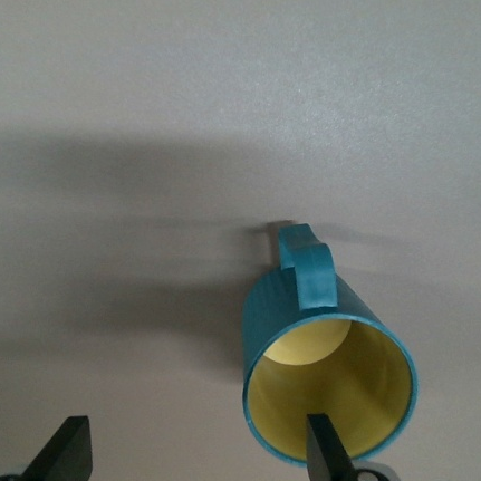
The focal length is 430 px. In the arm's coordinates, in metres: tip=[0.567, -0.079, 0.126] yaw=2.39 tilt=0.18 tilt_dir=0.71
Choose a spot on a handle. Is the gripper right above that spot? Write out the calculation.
Handle: at (304, 255)
Going straight down, the gripper lands at: (213, 303)
Offset right in the picture ≈ 0.046 m
Offset up in the picture ≈ 0.053 m
Picture right, in the arm's axes = (cos(yaw), sin(yaw)) = (cos(2.39), sin(2.39)) = (-0.731, 0.683)
Picture up, in the arm's axes = (-sin(yaw), cos(yaw)) = (-0.683, -0.731)
Move = offset right × picture right + offset up × picture up = 0.046 × (-0.731, 0.683) + 0.053 × (-0.683, -0.731) = (-0.070, -0.007) m
Target = tip + move = (0.567, -0.079) + (-0.070, -0.007) = (0.497, -0.086) m
Distance to move = √((-0.070)² + (-0.007)²) = 0.070 m
Lined up (within 0.02 m)? 0.070 ≥ 0.02, so no
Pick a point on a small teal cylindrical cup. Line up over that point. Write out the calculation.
Small teal cylindrical cup: at (320, 353)
Going straight down, the gripper lands at: (213, 303)
Offset right in the picture ≈ 0.072 m
Offset up in the picture ≈ -0.034 m
Picture right, in the arm's axes = (cos(yaw), sin(yaw)) = (cos(2.39), sin(2.39)) = (-0.731, 0.683)
Picture up, in the arm's axes = (-sin(yaw), cos(yaw)) = (-0.683, -0.731)
Move = offset right × picture right + offset up × picture up = 0.072 × (-0.731, 0.683) + (-0.034) × (-0.683, -0.731) = (-0.029, 0.074) m
Target = tip + move = (0.567, -0.079) + (-0.029, 0.074) = (0.538, -0.005) m
Distance to move = √((-0.029)² + 0.074²) = 0.079 m
Already lined up (within 0.02 m)? 0.079 ≥ 0.02, so no
